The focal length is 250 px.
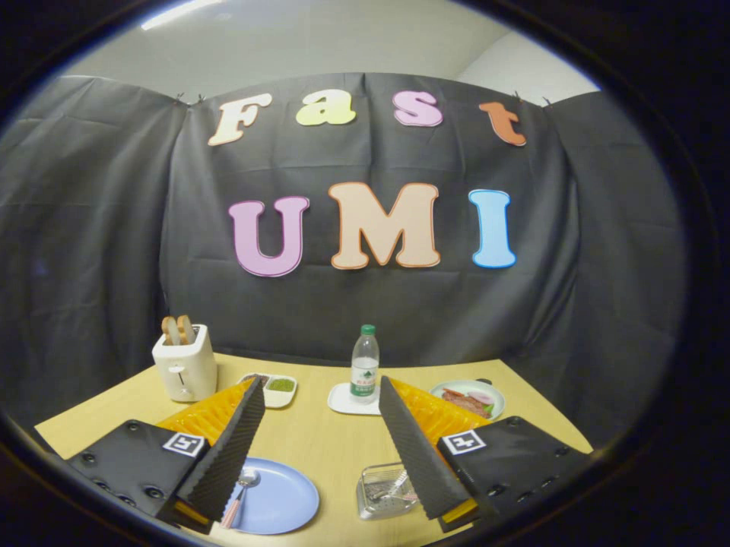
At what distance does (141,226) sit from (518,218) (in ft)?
4.637

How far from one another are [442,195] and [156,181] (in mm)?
1123

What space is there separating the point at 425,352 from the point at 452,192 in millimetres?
594

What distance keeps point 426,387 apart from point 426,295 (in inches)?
12.47

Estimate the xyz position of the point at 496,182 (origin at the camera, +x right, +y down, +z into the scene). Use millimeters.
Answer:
(461, -355, 716)

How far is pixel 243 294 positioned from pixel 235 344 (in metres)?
0.233

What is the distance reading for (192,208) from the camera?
2.501ft

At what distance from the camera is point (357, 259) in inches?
29.91

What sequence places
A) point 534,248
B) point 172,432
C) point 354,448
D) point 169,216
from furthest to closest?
point 169,216, point 534,248, point 354,448, point 172,432

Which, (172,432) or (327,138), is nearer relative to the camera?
(172,432)

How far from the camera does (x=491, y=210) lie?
2.348 feet

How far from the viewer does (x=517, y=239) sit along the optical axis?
2.340 feet

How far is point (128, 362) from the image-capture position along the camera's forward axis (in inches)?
24.52

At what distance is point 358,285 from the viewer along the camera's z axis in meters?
0.764

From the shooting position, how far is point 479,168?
71.8cm

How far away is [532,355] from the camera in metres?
0.698

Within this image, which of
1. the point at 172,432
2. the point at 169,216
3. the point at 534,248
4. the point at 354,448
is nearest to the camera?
the point at 172,432

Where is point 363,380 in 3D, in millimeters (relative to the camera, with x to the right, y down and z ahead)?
(3, 270, 506)

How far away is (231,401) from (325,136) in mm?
901

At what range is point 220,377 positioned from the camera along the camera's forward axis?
577 mm

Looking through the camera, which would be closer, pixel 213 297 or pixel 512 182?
pixel 512 182

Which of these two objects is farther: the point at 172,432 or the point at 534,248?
the point at 534,248

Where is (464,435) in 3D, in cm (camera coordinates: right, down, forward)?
(4.0, 6.6, 6.7)
